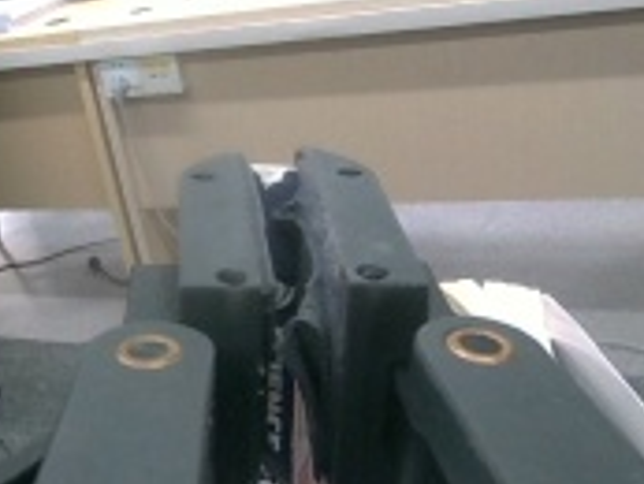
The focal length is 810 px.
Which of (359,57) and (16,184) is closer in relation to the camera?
(359,57)

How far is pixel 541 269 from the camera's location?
1931mm

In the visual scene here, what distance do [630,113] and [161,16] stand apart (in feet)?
2.734

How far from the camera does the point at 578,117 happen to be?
55.59 inches

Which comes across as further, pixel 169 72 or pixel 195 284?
pixel 169 72

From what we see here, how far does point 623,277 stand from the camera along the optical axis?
186.4 cm

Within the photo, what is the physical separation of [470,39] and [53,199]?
3.076ft

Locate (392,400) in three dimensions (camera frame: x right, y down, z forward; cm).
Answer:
(0.6, 1.5, 8.3)

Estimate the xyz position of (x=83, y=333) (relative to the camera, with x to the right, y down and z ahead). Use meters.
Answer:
(-0.569, 0.218, 1.890)

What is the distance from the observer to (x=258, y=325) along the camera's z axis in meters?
0.081

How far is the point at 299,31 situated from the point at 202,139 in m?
0.307

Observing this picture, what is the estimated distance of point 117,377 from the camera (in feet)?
0.218

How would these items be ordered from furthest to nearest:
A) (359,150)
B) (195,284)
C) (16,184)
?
1. (16,184)
2. (359,150)
3. (195,284)

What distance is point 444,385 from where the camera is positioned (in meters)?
0.071

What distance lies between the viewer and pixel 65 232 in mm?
2337

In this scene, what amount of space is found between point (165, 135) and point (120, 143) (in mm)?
102

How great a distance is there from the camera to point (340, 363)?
8.2cm

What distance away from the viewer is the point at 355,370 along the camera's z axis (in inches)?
3.23

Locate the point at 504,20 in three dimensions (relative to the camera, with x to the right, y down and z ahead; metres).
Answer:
(0.289, -0.359, 1.335)

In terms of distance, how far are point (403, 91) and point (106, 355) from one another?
1406 mm

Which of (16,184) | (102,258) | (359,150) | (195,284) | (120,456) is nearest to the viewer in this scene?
(120,456)

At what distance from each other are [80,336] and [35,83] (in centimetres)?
63.1

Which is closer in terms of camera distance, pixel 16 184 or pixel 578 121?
pixel 578 121
